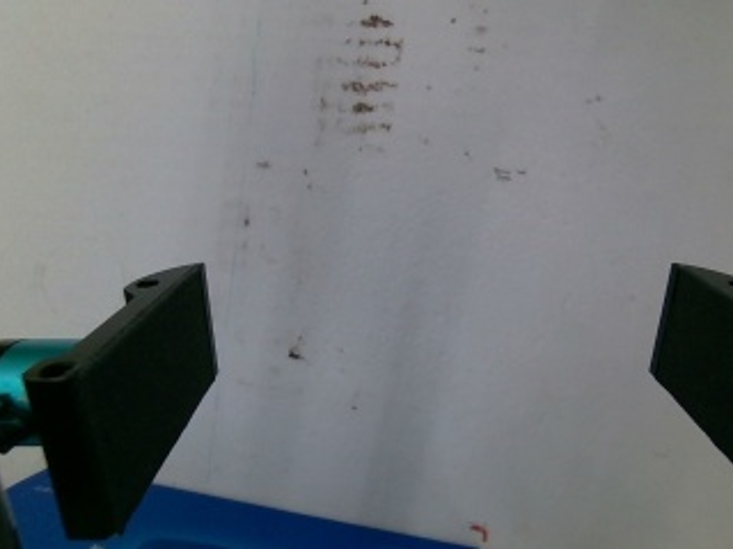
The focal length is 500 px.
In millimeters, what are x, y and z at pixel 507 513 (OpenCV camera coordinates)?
(74, 125, 256)

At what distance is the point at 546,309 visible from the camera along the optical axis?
25.0 cm

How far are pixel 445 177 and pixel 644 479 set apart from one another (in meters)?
0.18

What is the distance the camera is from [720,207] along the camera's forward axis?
0.24 m

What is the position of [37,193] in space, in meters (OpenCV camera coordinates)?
(-0.185, -0.046, 0.288)

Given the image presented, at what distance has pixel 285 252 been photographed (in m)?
0.27

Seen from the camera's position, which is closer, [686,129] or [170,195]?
[686,129]

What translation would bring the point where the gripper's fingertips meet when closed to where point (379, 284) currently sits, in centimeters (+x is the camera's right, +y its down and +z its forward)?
(-0.8, -0.2, 14.9)

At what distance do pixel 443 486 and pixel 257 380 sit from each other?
0.11 metres

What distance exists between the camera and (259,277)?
0.27m

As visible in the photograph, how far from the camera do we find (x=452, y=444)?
0.849ft

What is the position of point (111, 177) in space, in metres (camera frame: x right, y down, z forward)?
(-0.141, -0.054, 0.281)

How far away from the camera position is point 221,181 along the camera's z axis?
272 mm

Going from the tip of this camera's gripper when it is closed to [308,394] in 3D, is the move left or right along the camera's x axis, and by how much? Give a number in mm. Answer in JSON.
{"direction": "left", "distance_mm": 46}

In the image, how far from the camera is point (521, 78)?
24.9 centimetres

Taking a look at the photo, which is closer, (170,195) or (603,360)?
(603,360)

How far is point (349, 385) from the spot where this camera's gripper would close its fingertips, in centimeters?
16.3

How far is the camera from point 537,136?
24.9 centimetres

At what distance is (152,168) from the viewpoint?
0.28 meters

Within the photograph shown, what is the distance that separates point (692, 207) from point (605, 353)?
0.279ft

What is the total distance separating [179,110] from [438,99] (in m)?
0.14

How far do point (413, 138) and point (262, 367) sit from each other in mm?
146

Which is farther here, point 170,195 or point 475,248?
point 170,195

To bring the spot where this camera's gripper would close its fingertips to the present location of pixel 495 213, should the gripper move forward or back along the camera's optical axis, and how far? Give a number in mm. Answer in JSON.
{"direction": "forward", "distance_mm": 140}

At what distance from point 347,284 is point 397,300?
1.10 inches
